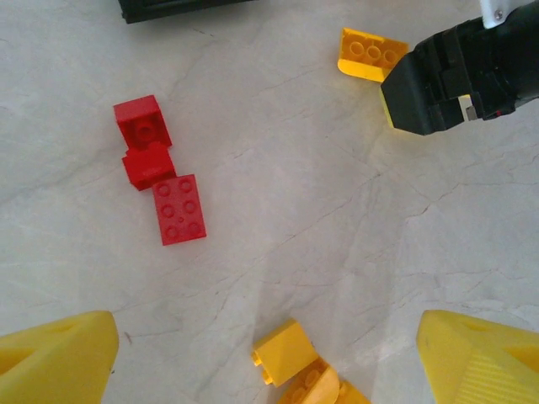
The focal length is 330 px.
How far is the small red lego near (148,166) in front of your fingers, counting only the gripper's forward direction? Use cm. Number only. 15.0
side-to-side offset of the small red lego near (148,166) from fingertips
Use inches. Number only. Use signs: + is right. -3.2
